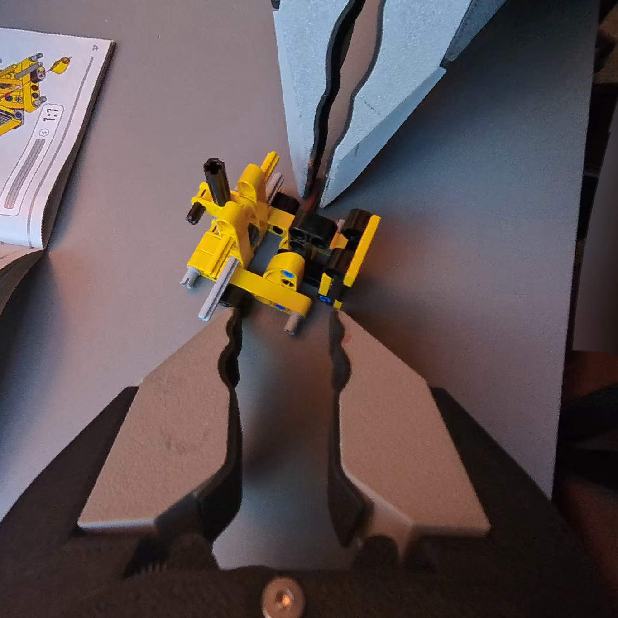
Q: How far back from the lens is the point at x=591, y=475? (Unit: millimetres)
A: Estimated at 140 millimetres.
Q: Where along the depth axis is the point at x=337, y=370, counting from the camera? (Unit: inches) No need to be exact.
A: Estimated at 4 inches.
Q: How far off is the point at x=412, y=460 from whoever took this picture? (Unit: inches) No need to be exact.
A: The point at x=412, y=460 sits about 3 inches away.
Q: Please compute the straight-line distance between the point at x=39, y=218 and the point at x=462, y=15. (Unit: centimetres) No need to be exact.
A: Straight line: 17 centimetres.
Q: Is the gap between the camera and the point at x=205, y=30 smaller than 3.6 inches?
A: No
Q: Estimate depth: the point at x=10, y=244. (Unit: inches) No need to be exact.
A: Its depth is about 6 inches.
